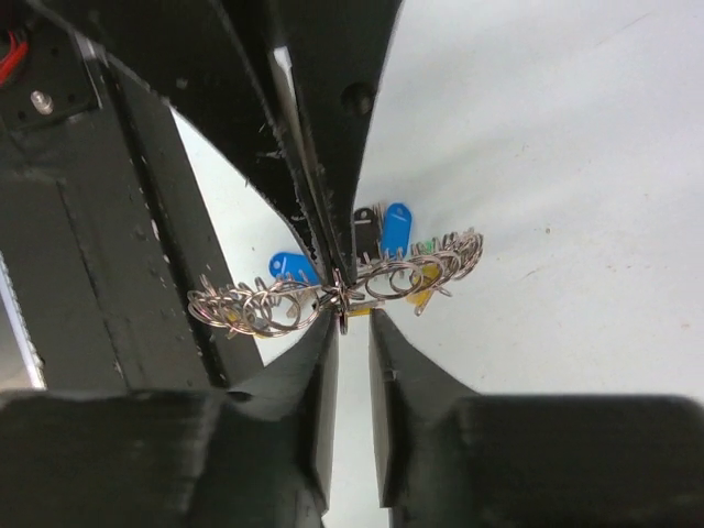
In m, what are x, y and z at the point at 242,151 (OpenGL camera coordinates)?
(-0.027, 0.027, -0.100)

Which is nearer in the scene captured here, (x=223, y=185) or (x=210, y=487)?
(x=210, y=487)

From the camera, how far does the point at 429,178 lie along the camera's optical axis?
1.141 ft

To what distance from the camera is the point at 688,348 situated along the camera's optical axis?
33.8 cm

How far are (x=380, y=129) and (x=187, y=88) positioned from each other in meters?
0.283

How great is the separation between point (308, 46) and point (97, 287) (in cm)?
33.1

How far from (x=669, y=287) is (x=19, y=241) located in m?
0.521

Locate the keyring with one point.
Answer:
(252, 306)

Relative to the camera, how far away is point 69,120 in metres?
0.342

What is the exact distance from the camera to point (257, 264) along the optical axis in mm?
346

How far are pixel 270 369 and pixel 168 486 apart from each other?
0.204ft

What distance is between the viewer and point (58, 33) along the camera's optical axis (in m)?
0.340

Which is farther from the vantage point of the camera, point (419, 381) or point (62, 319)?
point (62, 319)

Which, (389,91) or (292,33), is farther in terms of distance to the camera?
(389,91)

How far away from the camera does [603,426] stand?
3.3cm

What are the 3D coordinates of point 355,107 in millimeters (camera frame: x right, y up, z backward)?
(0, 34, -93)

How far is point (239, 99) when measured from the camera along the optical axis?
0.287 feet

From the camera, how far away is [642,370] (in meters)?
0.337
